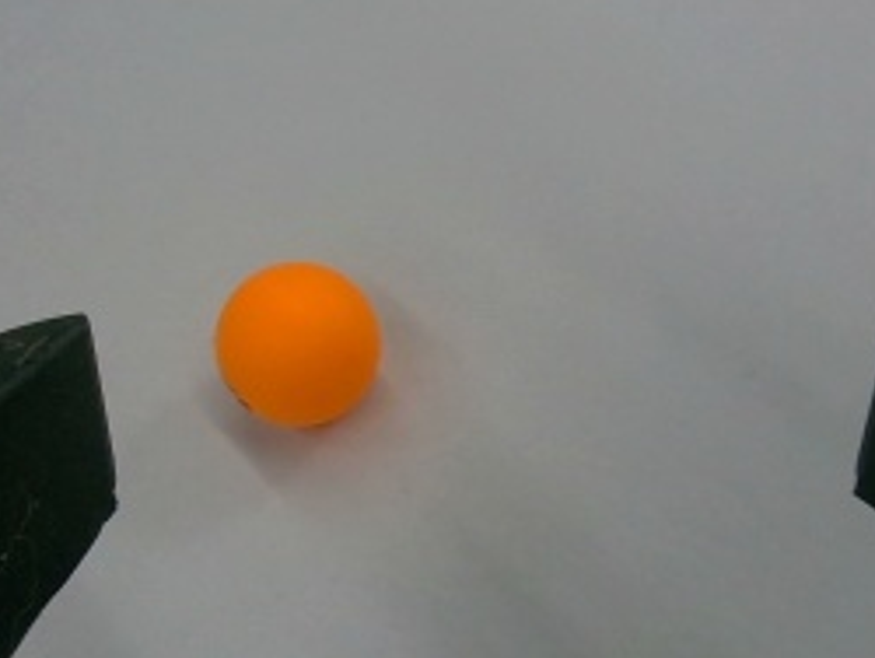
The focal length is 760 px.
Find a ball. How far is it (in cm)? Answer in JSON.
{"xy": [295, 344], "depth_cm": 17.2}
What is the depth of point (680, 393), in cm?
19.5
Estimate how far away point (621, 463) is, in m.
0.185
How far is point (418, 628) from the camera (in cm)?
16.6
